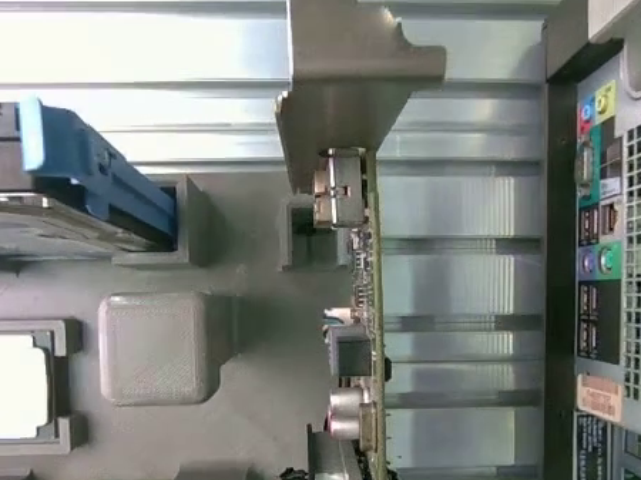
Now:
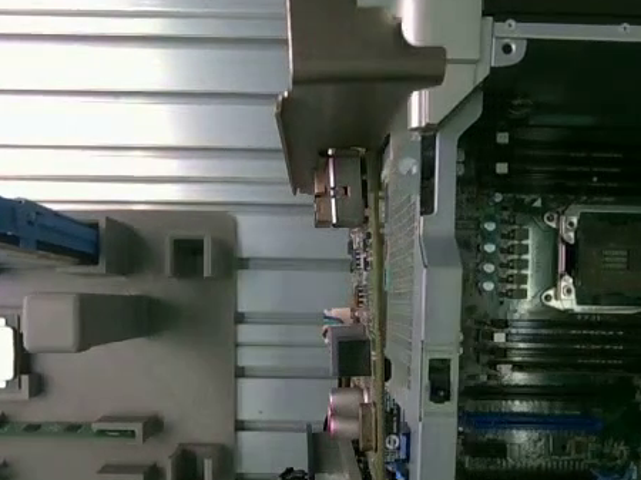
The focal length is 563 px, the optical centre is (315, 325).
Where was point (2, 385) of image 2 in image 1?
[31, 433]
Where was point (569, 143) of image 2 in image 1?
out of view
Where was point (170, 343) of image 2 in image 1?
[271, 364]
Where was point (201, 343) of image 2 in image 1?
[316, 363]
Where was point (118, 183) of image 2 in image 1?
[188, 135]
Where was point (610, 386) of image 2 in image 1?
out of view
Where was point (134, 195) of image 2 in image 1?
[212, 153]
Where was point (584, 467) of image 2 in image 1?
out of view
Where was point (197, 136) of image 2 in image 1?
hidden
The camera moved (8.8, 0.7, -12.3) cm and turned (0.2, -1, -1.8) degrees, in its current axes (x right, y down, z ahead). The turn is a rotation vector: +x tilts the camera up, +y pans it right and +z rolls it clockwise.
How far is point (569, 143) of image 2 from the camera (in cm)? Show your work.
Same point in image 1: out of view, so can't triangulate
Depth ≈ 38.6 cm
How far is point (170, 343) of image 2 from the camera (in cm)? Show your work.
Same point in image 1: (271, 364)
Lens distortion: small
Without the rotation = (271, 364) rotated by (-0.2, 1, 1.8) degrees = (280, 365)
Shift in x = 280 − 170 = 110 px
Pixels from centre = 280 − 315 = -35 px
Depth = (focal length × move right − pixels from centre × move ahead) / shift = (563 × 8.8 − (-35) × (-12.3)) / 110 = (4954.4 − 430.5) / 110 = 4523.9 / 110 = 41.1 cm
